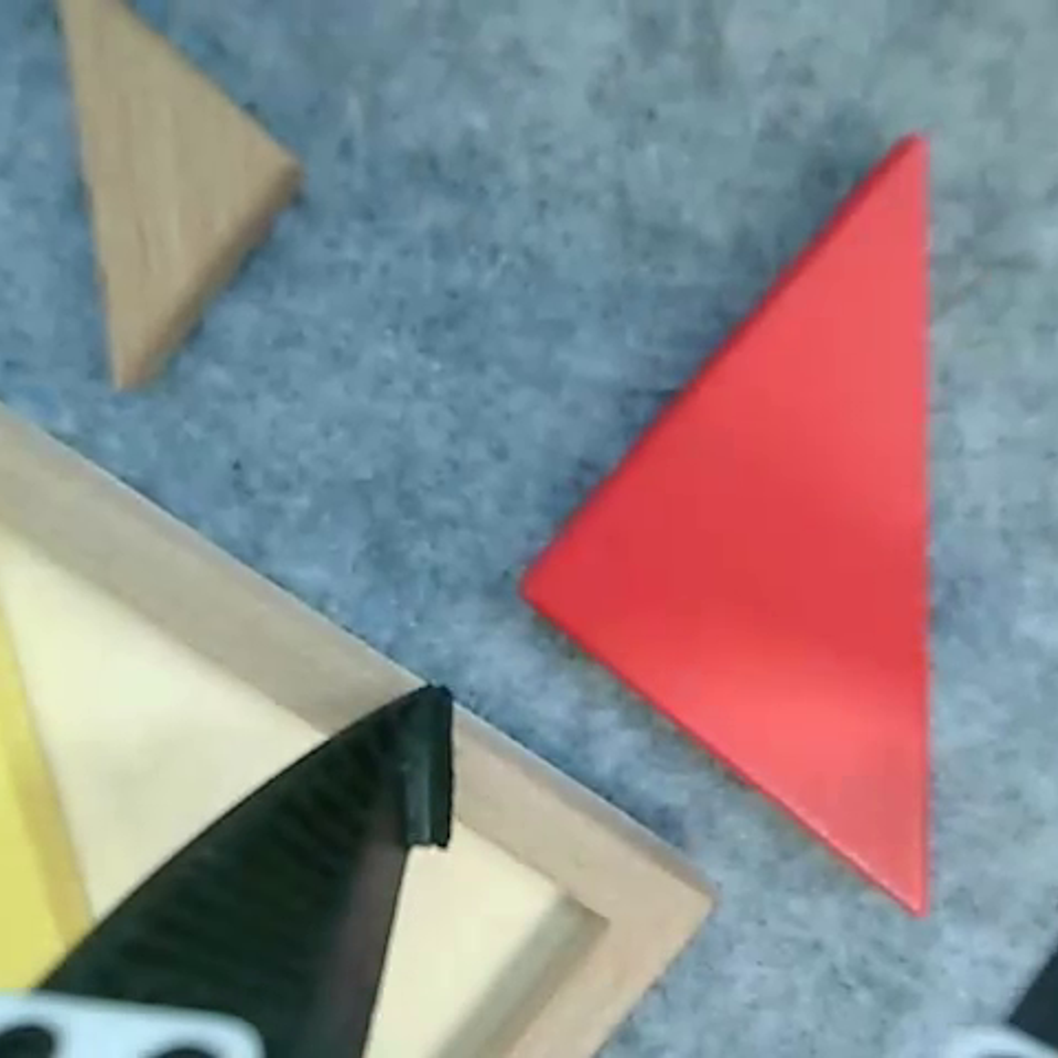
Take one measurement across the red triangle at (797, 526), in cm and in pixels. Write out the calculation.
True span ≈ 4.4 cm
Endpoints: (562, 528), (926, 526)
Apparent span = √((926 − 562)² + (528 − 526)²) = 364 px
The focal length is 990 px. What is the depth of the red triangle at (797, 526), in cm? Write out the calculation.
Depth = focal length × true span ÷ apparent span = 990 × 4.4 ÷ 364 = 12.0 cm
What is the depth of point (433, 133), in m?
0.121
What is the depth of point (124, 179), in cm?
11.7
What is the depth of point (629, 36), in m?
0.118
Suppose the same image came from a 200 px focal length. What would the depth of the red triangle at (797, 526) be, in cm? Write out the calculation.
Depth = focal length × true span ÷ apparent span = 200 × 4.4 ÷ 364 = 2.4 cm
